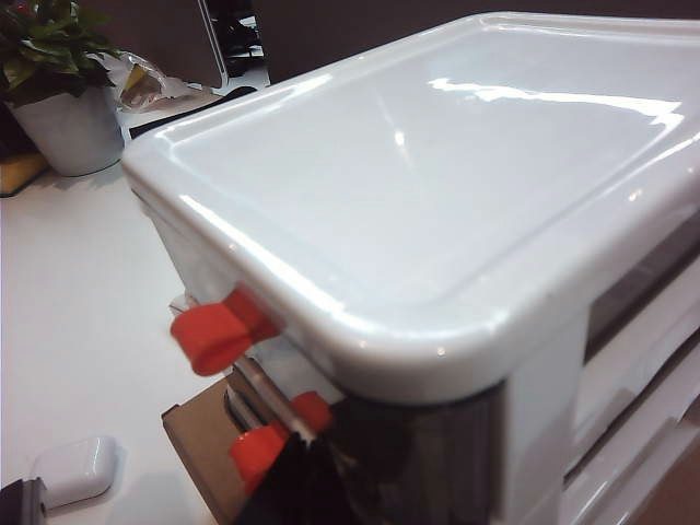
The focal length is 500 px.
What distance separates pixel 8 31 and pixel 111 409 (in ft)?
1.95

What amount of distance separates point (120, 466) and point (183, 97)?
3.201 ft

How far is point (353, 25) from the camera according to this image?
676 mm

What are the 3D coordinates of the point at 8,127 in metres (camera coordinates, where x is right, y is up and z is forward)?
(-0.614, 0.235, 0.878)

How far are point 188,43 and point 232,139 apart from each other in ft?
3.71

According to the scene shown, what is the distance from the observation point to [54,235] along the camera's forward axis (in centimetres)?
66.9

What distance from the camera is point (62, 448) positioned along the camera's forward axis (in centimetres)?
34.4

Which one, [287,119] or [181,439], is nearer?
[287,119]

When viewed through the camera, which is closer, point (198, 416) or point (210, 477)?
point (210, 477)

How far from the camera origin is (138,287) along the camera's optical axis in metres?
0.54

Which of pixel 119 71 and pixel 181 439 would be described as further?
pixel 119 71

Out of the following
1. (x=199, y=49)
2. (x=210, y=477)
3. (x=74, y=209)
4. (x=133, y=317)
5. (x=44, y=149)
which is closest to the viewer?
(x=210, y=477)

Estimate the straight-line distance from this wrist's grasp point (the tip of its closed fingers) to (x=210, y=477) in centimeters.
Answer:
15.8

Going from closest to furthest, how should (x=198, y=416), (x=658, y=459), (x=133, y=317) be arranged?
(x=658, y=459) → (x=198, y=416) → (x=133, y=317)

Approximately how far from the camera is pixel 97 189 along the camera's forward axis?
776 mm

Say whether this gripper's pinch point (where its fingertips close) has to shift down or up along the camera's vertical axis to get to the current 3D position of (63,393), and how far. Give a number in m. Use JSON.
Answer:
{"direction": "down", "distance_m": 0.074}

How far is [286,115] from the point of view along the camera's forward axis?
140 millimetres

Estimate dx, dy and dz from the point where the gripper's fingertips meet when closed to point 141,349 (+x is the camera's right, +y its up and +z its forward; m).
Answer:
(-0.185, -0.043, 0.356)

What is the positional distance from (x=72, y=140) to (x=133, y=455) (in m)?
0.63

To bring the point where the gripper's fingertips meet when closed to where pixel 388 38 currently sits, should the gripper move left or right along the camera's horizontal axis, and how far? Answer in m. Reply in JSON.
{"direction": "right", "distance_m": 0.051}

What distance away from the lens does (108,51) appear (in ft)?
2.56

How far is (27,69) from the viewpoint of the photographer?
0.68 metres

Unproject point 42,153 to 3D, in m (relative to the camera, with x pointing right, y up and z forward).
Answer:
(-0.528, 0.180, 0.840)

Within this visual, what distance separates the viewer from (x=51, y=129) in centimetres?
78.3

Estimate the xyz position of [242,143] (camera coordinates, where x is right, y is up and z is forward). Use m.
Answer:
(-0.029, 0.030, 0.128)

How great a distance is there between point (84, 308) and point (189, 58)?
2.658 ft

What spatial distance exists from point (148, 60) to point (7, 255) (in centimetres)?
75.5
